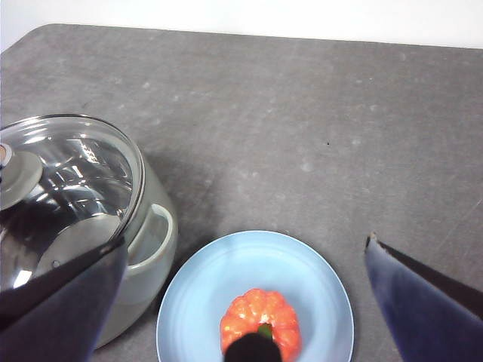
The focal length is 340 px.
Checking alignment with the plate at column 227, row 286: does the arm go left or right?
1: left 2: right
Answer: 1
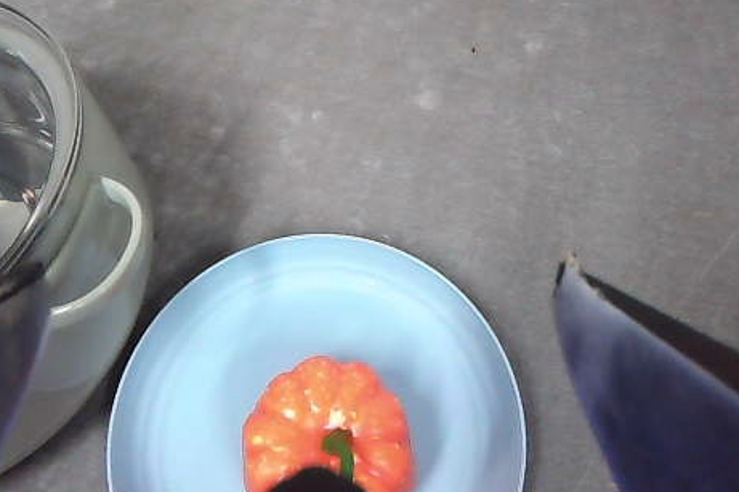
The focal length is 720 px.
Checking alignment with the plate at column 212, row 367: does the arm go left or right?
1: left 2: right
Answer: 1
